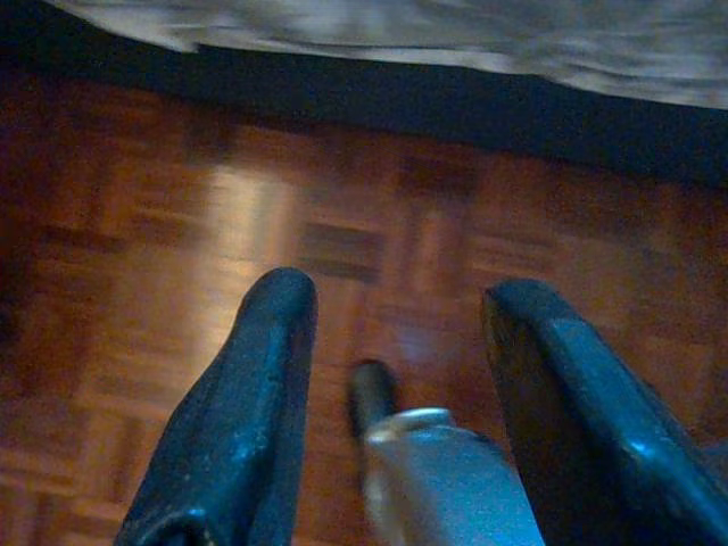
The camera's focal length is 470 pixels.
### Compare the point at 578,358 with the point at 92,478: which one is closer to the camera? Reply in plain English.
The point at 578,358, by the look of it.

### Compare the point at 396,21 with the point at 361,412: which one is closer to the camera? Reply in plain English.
The point at 396,21, by the look of it.

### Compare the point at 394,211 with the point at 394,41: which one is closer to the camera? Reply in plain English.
The point at 394,41, by the look of it.

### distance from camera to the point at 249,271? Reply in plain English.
It's roughly 665mm from the lens.

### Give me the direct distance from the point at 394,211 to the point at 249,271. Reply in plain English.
Roughly 226mm in a straight line.

